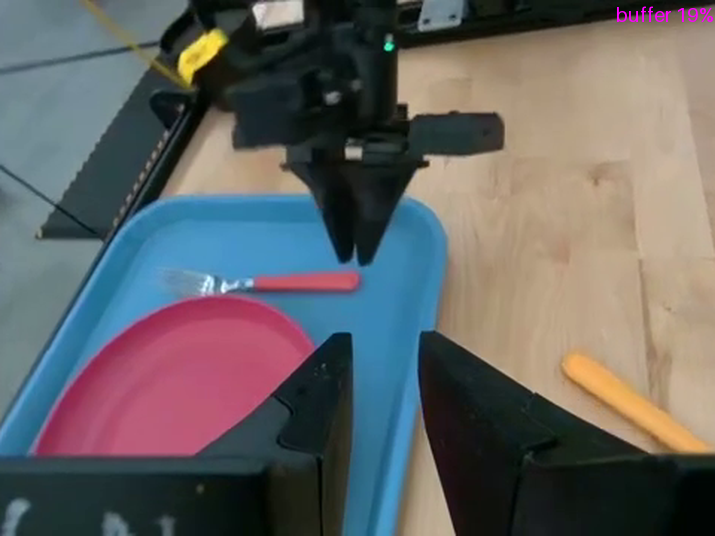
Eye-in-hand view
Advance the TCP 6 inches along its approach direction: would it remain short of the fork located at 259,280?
Yep.
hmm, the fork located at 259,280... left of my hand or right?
Left.
